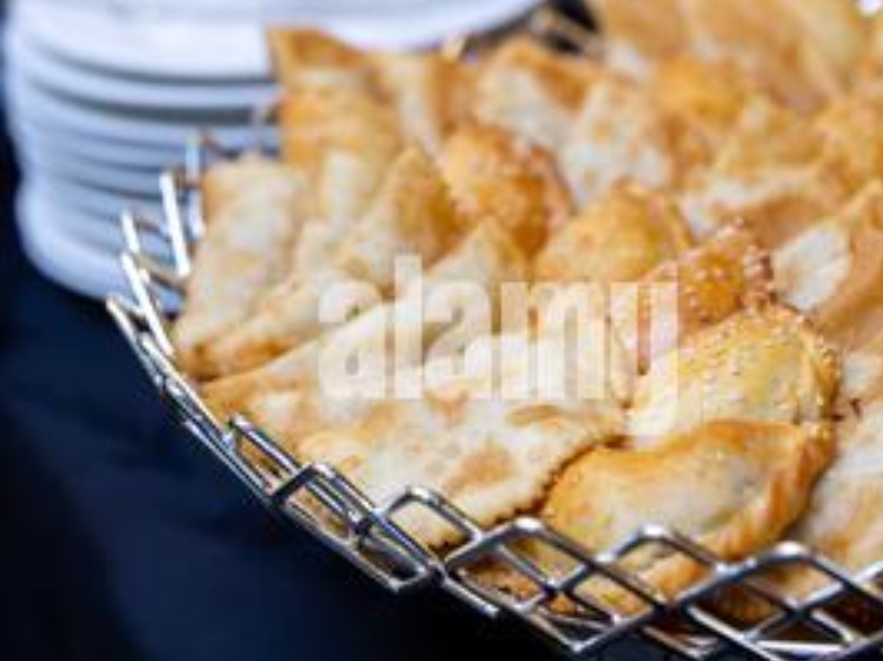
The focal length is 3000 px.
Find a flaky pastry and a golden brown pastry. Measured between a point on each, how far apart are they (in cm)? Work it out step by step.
Flaky pastry: at (692, 493), depth ≈ 69.7 cm
Golden brown pastry: at (486, 426), depth ≈ 73.5 cm
Gap across the image ≈ 5.0 cm
Depth gap = 73.5 - 69.7 = 3.8 cm
Distance = √(gap across the image² + depth gap²) = √(5.0² + 3.8²) = 6.3 cm
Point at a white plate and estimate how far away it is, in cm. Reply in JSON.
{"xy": [237, 11], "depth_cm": 111.1}
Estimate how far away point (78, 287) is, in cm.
105.8
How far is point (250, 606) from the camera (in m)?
0.862
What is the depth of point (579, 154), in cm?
89.5
